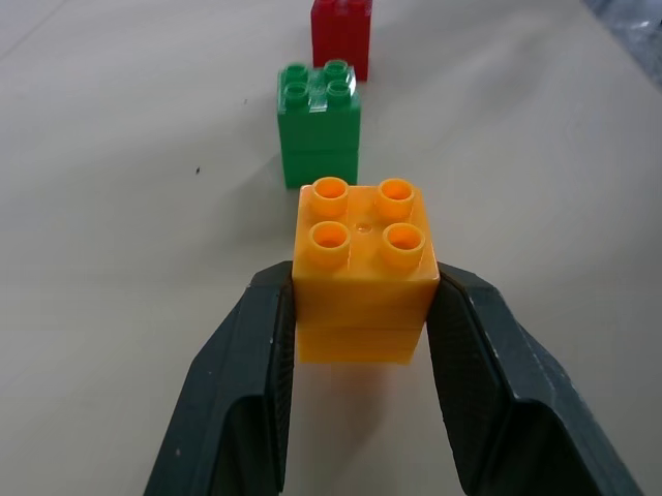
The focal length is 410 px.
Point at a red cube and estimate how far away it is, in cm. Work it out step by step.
Position in the image: (342, 36)
Edge pixels: (311, 41), (369, 41)
Span in the image = 369 − 311 = 58 px
Physical span ≈ 3.0 cm
Distance = focal length × physical span / span in the image = 410 × 3.0 / 58 = 21.2 cm
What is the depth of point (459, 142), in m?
0.188
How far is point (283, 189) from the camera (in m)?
0.177
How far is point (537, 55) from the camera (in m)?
0.236
